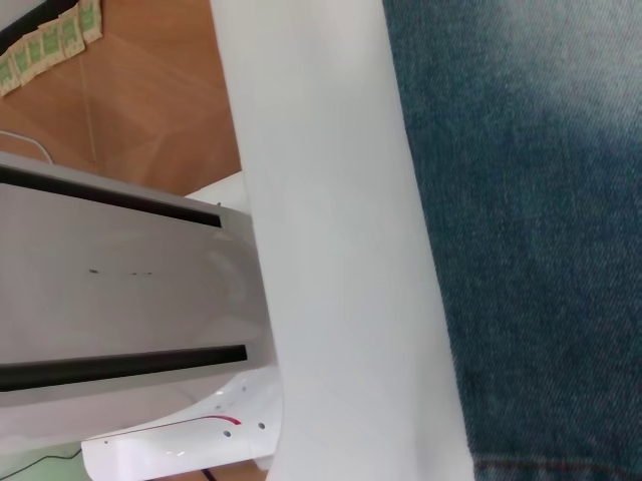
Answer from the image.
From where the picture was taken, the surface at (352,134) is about 10.0 inches away.
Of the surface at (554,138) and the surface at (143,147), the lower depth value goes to the surface at (554,138).
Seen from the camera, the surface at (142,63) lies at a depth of 52.6 inches.
